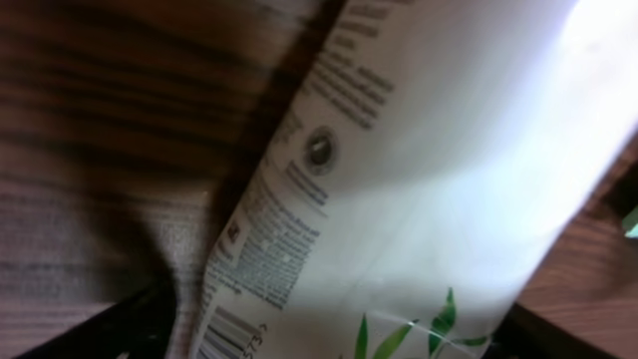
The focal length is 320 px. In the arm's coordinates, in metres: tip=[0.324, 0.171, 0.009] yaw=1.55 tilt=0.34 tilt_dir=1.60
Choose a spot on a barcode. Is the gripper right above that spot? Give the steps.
Barcode: at (224, 334)
Spot straight below the gripper: (299, 263)
Error right in the picture ≈ -0.026 m
Error up in the picture ≈ 0.003 m
Picture right, in the arm's axes = (cos(yaw), sin(yaw)) = (cos(1.55), sin(1.55)) = (0.021, 1.000)
Picture up, in the arm's axes = (-sin(yaw), cos(yaw)) = (-1.000, 0.021)
Move = error right × picture right + error up × picture up = -0.026 × (0.021, 1.000) + 0.003 × (-1.000, 0.021) = (-0.004, -0.026) m
New position = tip + move = (0.324, 0.171) + (-0.004, -0.026) = (0.320, 0.145) m
Length of the move = √((-0.004)² + (-0.026)²) = 0.026 m
Lined up (within 0.02 m)? 0.026 ≥ 0.02, so no
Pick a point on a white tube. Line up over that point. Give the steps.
White tube: at (400, 179)
Spot straight below the gripper: (299, 263)
Error right in the picture ≈ 0.005 m
Error up in the picture ≈ 0.048 m
Picture right, in the arm's axes = (cos(yaw), sin(yaw)) = (cos(1.55), sin(1.55)) = (0.021, 1.000)
Picture up, in the arm's axes = (-sin(yaw), cos(yaw)) = (-1.000, 0.021)
Move = error right × picture right + error up × picture up = 0.005 × (0.021, 1.000) + 0.048 × (-1.000, 0.021) = (-0.048, 0.006) m
New position = tip + move = (0.324, 0.171) + (-0.048, 0.006) = (0.276, 0.177) m
Length of the move = √((-0.048)² + 0.006²) = 0.048 m
Already lined up (within 0.02 m)? 0.048 ≥ 0.02, so no
